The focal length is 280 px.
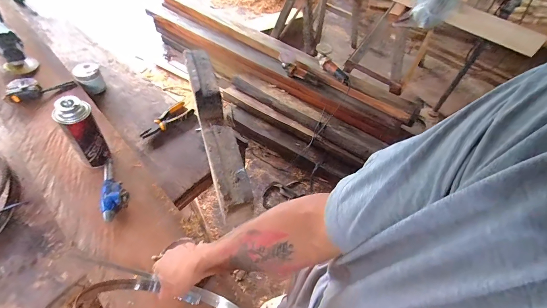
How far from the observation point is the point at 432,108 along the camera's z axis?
79.88 inches

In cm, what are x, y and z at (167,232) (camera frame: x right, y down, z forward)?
(-23.1, 17.1, 61.6)

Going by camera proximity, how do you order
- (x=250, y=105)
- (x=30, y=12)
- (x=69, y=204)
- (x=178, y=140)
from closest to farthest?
(x=69, y=204) < (x=178, y=140) < (x=30, y=12) < (x=250, y=105)

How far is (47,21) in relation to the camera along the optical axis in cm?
115.7

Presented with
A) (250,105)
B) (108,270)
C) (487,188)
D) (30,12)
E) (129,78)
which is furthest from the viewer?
(250,105)

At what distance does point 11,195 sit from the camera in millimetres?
667

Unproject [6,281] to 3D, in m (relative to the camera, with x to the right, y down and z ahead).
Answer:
(-0.551, 0.262, 0.583)

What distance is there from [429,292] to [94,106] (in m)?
0.883

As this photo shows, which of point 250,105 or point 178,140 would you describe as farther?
point 250,105

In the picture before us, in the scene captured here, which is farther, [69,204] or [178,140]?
[178,140]

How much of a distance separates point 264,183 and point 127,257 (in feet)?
3.873

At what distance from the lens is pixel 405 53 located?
2.515m

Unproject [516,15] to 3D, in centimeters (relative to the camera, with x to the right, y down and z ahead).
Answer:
(128.9, -73.1, 149.7)

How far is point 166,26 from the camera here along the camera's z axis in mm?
2342

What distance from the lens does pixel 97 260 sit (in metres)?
0.561

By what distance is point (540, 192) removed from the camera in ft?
0.515

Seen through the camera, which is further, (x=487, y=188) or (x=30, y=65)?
(x=30, y=65)

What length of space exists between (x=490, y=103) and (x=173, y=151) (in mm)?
749

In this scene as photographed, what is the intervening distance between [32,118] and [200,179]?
1.604 ft

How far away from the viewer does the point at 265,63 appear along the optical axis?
75.14 inches

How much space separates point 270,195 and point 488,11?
57.78 inches

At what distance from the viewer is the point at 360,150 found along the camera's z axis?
64.33 inches

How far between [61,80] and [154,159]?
407 millimetres
